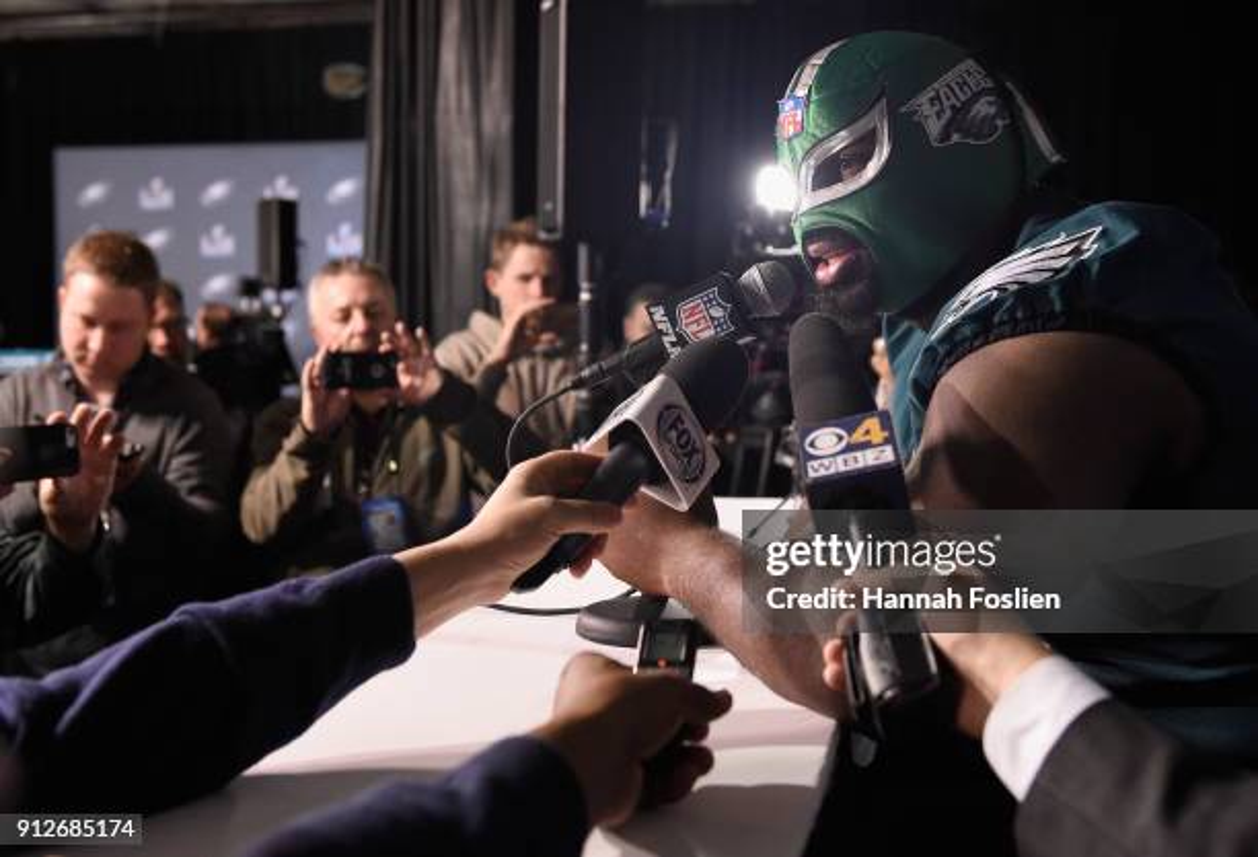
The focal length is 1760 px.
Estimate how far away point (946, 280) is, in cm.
164.9
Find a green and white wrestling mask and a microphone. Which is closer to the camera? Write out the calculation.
Green and white wrestling mask: pixel (901, 163), depth ≈ 160.5 cm
Microphone: pixel (872, 502), depth ≈ 132.0 cm
Comparison: 132.0 < 160.5
Closer: microphone
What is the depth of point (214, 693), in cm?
135.2
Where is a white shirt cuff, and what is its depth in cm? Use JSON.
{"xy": [1034, 720], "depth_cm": 126.4}
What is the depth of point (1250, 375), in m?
1.459
